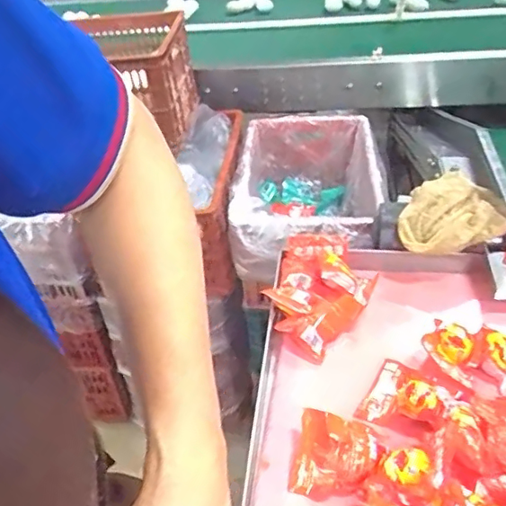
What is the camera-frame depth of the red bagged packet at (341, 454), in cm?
63.5
